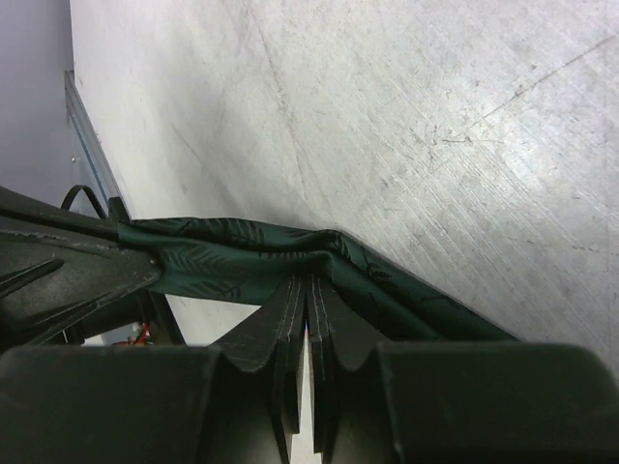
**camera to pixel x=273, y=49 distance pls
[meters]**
0.148 meters

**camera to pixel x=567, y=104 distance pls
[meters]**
0.078 meters

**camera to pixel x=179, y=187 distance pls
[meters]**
0.260 meters

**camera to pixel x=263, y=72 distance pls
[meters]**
0.156 meters

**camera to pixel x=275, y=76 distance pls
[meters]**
0.151 meters

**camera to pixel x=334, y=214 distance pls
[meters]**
0.142 meters

